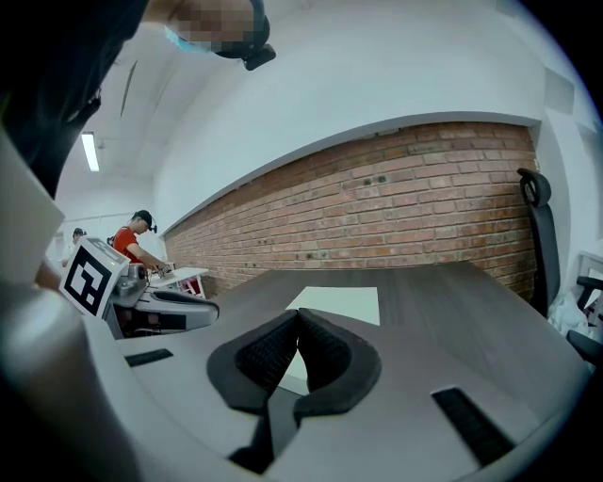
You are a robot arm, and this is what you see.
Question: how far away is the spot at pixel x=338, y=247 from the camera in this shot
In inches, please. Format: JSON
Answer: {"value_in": 30.3}

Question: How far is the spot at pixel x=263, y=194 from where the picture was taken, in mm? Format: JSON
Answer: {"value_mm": 984}

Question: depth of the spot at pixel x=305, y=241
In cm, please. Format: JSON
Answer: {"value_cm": 86.7}

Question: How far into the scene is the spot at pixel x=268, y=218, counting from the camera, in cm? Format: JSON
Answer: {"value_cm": 99.3}

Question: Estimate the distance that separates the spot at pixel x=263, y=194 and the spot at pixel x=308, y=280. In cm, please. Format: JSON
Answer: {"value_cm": 67.1}

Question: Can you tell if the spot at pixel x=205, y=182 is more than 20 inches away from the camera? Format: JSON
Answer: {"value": true}

